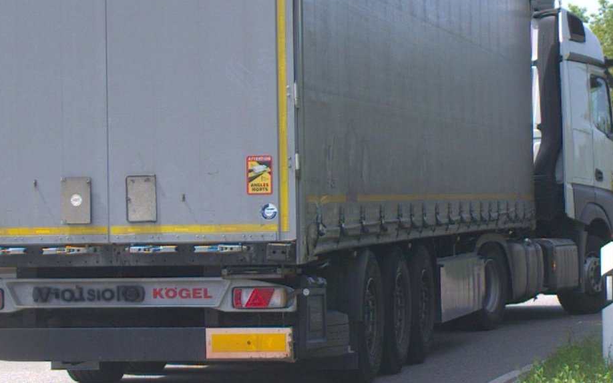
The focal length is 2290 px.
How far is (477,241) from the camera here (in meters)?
23.9

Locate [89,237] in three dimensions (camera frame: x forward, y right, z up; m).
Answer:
(14.74, -1.40, -0.30)

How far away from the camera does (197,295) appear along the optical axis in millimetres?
14832

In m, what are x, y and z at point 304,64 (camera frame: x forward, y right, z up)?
(14.56, -0.02, 0.80)

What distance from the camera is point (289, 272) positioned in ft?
47.8

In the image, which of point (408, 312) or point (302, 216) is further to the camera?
point (408, 312)

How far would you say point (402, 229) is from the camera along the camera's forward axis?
57.0 ft

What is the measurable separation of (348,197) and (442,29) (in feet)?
17.1

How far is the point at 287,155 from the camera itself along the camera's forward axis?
47.4ft

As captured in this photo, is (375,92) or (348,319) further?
(375,92)

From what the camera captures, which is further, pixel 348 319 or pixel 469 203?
pixel 469 203

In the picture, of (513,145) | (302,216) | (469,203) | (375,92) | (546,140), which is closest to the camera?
(302,216)

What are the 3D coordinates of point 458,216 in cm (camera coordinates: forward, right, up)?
(2051, 136, -22)

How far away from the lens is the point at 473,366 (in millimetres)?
19835

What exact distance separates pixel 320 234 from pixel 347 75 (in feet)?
3.99

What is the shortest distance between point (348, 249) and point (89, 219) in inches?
67.4

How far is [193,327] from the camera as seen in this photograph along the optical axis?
16932 mm

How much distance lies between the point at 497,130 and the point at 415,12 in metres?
4.96

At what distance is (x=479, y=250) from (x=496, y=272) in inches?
62.1

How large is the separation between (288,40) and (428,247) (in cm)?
583

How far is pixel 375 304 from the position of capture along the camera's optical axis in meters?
16.8

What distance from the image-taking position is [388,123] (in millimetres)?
16964

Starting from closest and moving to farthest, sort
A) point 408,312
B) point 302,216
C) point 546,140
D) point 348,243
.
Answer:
1. point 302,216
2. point 348,243
3. point 408,312
4. point 546,140
